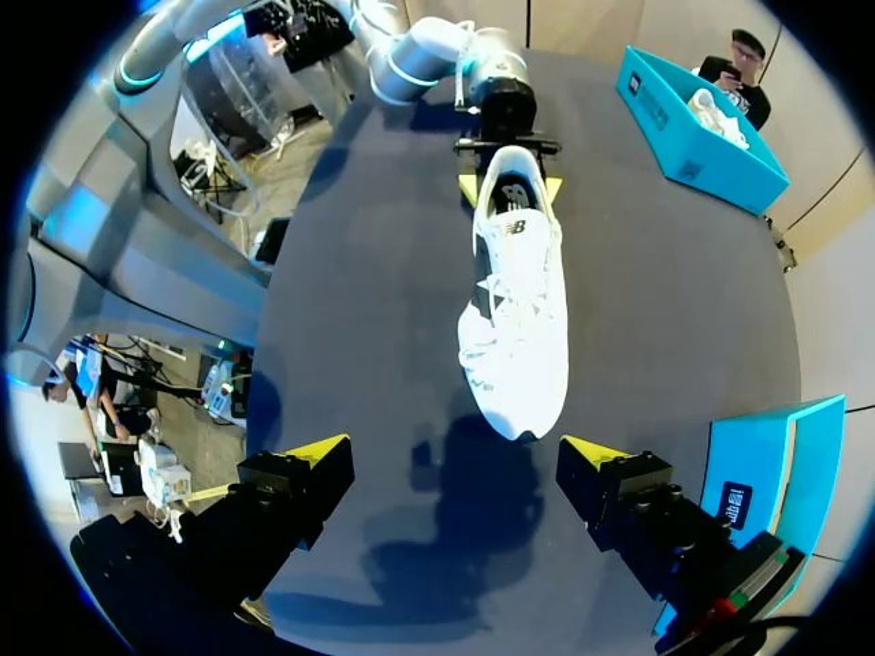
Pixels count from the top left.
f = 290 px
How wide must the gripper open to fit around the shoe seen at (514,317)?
About 0.084 m across.
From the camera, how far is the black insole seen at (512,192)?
Estimated at 0.313 m.
